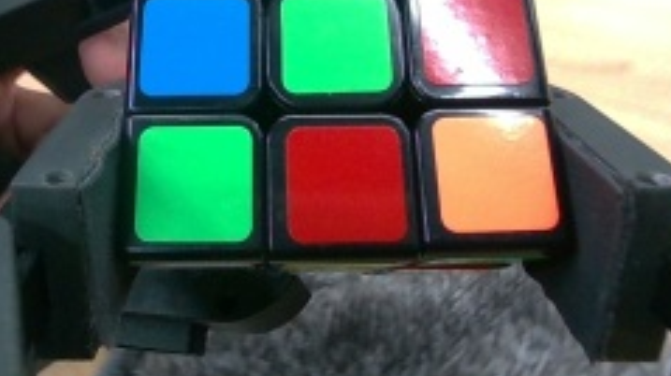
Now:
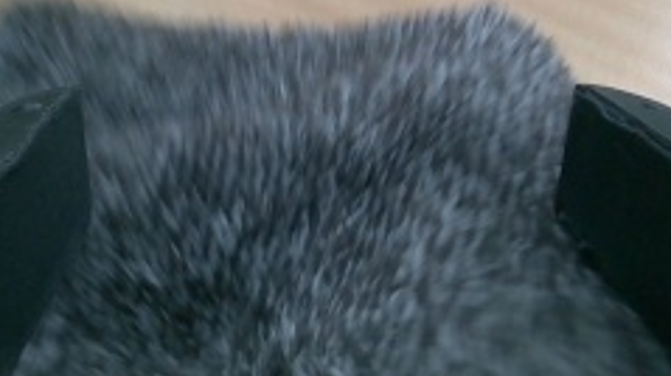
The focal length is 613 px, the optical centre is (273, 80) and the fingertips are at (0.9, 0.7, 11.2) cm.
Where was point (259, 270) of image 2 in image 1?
out of view
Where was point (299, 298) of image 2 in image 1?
out of view
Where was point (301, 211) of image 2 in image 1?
[421, 352]
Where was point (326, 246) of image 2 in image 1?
out of view
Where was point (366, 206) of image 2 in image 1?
[465, 348]
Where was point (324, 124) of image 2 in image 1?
[433, 291]
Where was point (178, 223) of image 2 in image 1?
[341, 359]
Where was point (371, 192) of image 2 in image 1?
[468, 339]
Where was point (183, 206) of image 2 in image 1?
[345, 347]
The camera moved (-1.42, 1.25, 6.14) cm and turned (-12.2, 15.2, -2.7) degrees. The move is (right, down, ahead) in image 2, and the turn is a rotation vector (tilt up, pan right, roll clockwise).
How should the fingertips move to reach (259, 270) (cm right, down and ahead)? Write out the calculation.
Same point in image 1: out of view, so can't triangulate
Depth ≈ 11.7 cm
Right of the camera = (x − centre x) × depth ÷ focal length = (259 − 273) × 11.7 ÷ 613 = -0.3 cm
Down from the camera = (y − centre y) × depth ÷ focal length = (270 − 80) × 11.7 ÷ 613 = 3.6 cm
Offset = (right, down, depth) − fingertips = (-0.3, 3.6, 11.7) − (0.9, 0.7, 11.2) = (-1.2, 2.9, 0.5) cm
Would the fingertips close on that exact spot? no
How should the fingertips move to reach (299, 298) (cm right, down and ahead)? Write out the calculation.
Same point in image 1: out of view, so can't triangulate
Depth ≈ 11.1 cm
Right of the camera = (x − centre x) × depth ÷ focal length = (299 − 273) × 11.1 ÷ 613 = 0.5 cm
Down from the camera = (y − centre y) × depth ÷ focal length = (298 − 80) × 11.1 ÷ 613 = 3.9 cm
Offset = (right, down, depth) − fingertips = (0.5, 3.9, 11.1) − (0.9, 0.7, 11.2) = (-0.4, 3.2, -0.1) cm
Would the fingertips close on that exact spot? no
